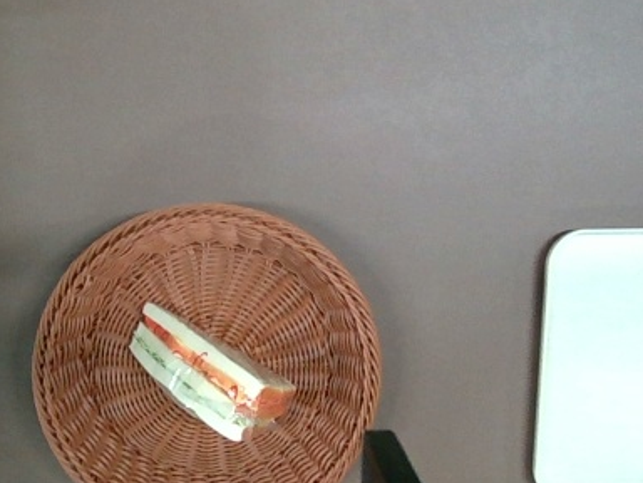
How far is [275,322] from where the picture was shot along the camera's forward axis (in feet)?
1.915

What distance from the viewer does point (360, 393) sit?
1.862 feet

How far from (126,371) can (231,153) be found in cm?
21.8

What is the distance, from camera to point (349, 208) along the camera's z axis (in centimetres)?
59.1

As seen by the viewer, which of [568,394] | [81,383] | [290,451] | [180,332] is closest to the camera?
[180,332]

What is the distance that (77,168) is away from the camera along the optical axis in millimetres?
556

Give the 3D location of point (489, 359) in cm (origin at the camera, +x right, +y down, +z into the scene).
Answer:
(15.6, 11.1, 63.0)

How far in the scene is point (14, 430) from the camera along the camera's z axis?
0.584m

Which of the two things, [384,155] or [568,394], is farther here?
[568,394]

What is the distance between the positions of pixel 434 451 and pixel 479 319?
0.135m

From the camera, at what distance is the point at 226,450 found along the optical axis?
596 mm

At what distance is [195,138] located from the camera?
56.5cm

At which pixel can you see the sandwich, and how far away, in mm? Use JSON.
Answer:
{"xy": [211, 373], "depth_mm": 495}

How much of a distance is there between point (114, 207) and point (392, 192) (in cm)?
25.0

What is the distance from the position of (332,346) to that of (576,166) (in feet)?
0.901

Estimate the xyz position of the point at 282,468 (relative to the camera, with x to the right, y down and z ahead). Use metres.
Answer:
(-0.036, 0.205, 0.590)

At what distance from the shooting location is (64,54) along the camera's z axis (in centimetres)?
54.0

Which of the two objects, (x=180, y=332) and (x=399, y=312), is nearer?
(x=180, y=332)
